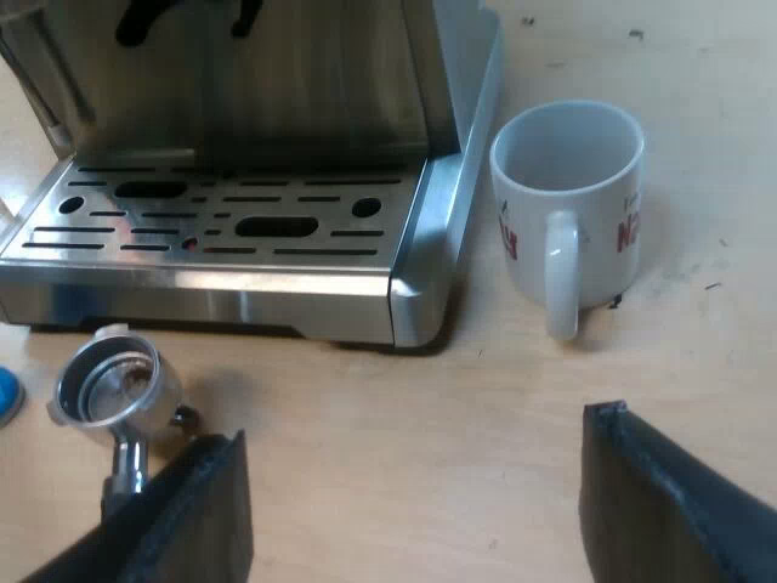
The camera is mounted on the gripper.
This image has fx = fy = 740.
- est. length of the white mug at x=568, y=207 (inches): 5.5
- width across the white mug at x=568, y=207 (inches): 3.1
- estimated 3D distance, the white mug at x=568, y=207 to the metal holder at x=112, y=386 (inches): 10.6
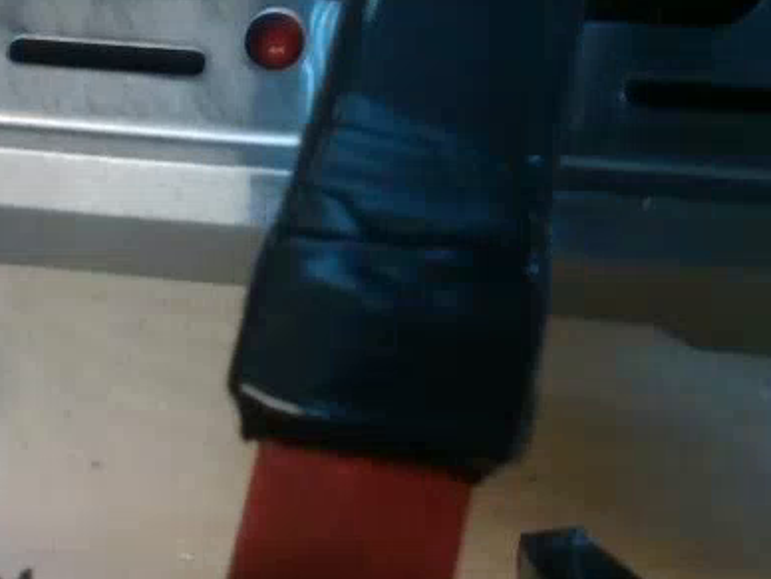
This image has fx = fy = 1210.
- width across the small red float at x=275, y=38 (inches): 0.4
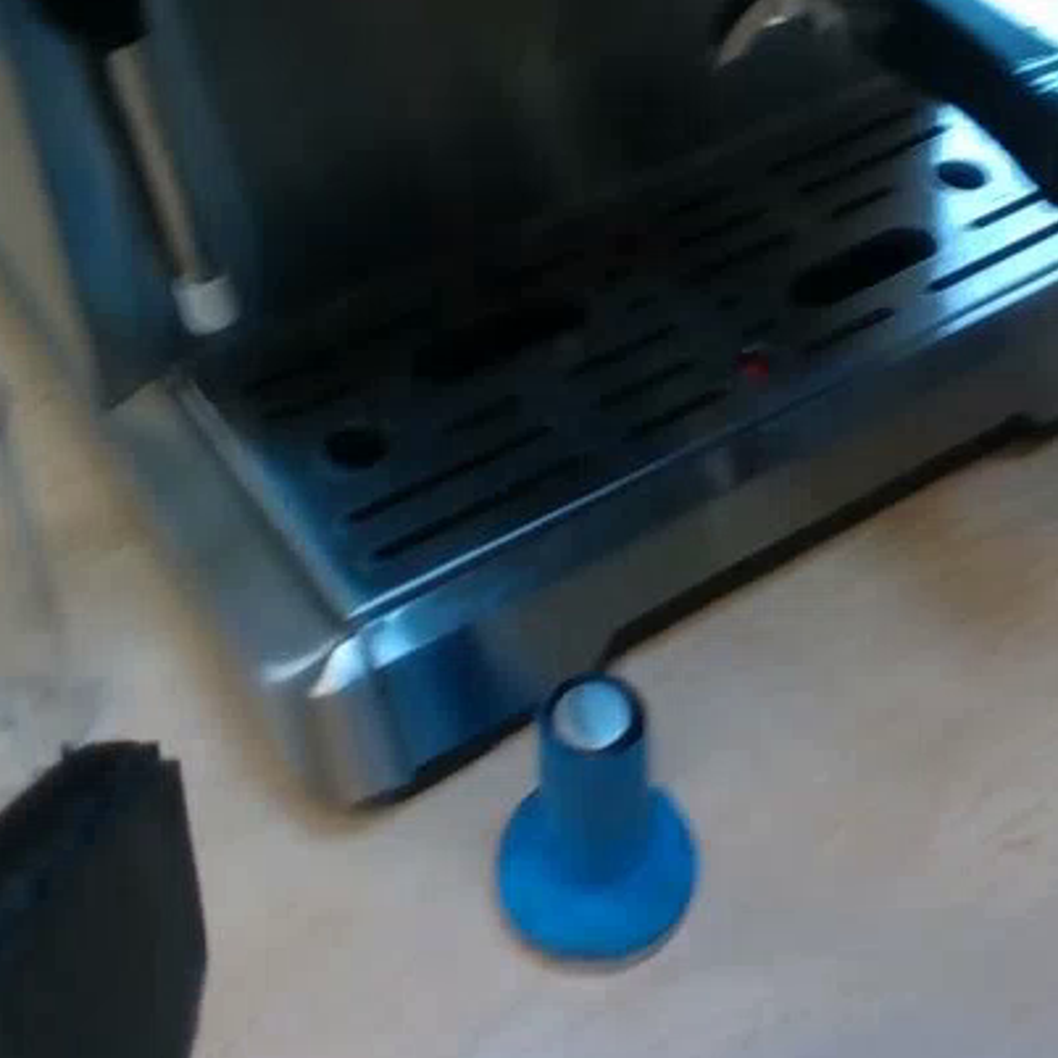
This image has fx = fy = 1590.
- width across the blue tamper at x=596, y=840 (inches): 1.7
